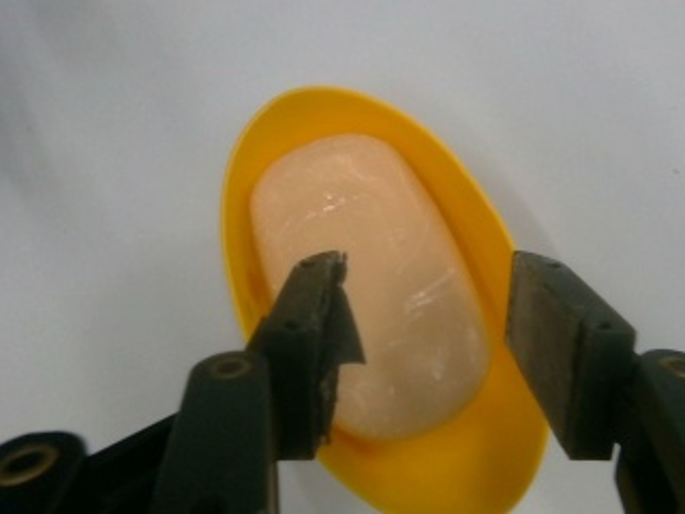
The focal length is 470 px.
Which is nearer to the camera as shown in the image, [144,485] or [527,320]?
[144,485]

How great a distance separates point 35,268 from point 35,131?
61mm

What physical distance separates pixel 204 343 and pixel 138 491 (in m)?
0.122

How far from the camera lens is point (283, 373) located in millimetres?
73

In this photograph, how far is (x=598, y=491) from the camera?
0.513ft

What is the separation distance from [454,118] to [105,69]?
155mm

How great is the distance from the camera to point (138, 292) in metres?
0.189

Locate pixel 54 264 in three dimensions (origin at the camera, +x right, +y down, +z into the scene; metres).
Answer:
(-0.114, 0.003, 0.196)

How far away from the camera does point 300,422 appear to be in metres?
0.073

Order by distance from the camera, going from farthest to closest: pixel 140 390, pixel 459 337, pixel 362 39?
pixel 362 39 → pixel 140 390 → pixel 459 337

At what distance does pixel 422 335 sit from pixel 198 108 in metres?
0.140

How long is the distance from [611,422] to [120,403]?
0.556ft

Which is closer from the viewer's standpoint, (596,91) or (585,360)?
(585,360)

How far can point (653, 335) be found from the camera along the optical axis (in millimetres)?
166

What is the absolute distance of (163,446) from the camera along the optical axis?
2.63 inches

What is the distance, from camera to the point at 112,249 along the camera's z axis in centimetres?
19.5

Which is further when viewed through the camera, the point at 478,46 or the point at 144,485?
the point at 478,46

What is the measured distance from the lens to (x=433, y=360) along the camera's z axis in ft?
0.434

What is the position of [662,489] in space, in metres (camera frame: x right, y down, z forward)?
(0.041, 0.030, 0.056)

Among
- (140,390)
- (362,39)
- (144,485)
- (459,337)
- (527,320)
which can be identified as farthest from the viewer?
(362,39)

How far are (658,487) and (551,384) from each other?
2.3 cm

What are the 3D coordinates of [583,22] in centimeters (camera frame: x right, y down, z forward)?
(10.7, -10.4, 19.6)

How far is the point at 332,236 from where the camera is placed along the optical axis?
5.31 inches
